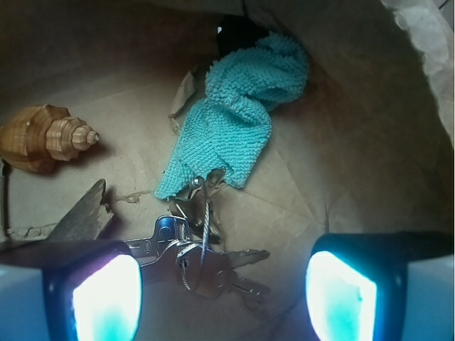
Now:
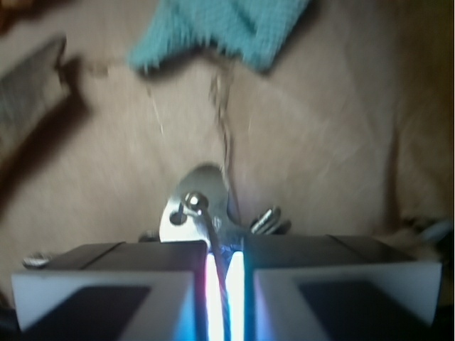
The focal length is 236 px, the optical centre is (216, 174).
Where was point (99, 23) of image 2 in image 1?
[130, 168]
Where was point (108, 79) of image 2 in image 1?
[140, 205]
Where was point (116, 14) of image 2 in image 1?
[141, 160]
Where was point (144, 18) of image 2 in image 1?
[160, 161]
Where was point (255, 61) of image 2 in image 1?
[234, 184]
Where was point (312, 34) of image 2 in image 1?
[266, 158]
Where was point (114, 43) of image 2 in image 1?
[142, 181]
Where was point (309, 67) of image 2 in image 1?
[267, 179]
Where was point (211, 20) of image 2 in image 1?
[206, 167]
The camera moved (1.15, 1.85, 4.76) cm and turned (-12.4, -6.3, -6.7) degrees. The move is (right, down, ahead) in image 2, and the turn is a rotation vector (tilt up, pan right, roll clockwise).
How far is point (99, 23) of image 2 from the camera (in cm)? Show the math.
Same point in image 1: (130, 168)
Lens distortion: too large to triangulate
Estimated depth ~ 7.9 cm
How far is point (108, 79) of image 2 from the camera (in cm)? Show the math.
Same point in image 1: (140, 205)
Lens distortion: small
Without the rotation = (140, 205) rotated by (12.4, 6.3, 6.7) degrees = (168, 146)
Shift in y = 146 - 79 = 67 px
Pixels from centre = 146 - 174 = -28 px
Depth = (focal length * move down - pixels from centre * move ahead) / shift = (236 * 1.85 - (-28) * 4.76) / 67 = (436.6 - (-133.28)) / 67 = 569.88 / 67 = 8.5 cm
